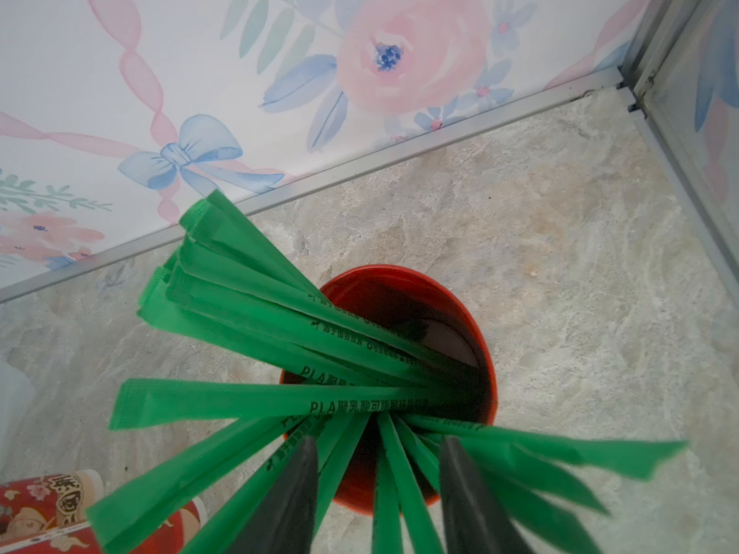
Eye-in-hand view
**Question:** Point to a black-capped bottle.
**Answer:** Not in this picture.

